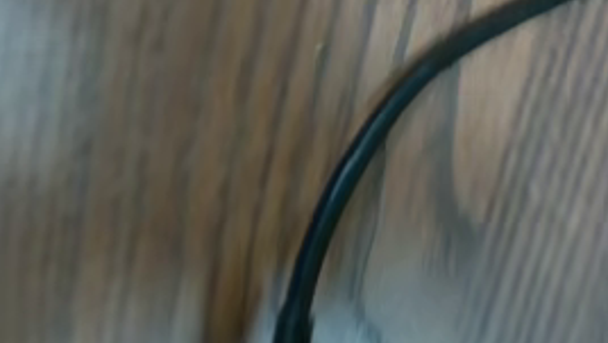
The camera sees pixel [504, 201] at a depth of 16.0 centimeters.
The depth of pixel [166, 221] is 14.9 centimeters.
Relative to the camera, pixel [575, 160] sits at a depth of 16.1 centimeters.
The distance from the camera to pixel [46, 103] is 14.1 centimeters.
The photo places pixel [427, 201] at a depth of 15.7 centimeters.
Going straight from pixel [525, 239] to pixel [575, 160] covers 1.9 centimeters.
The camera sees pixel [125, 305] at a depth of 15.0 centimeters.
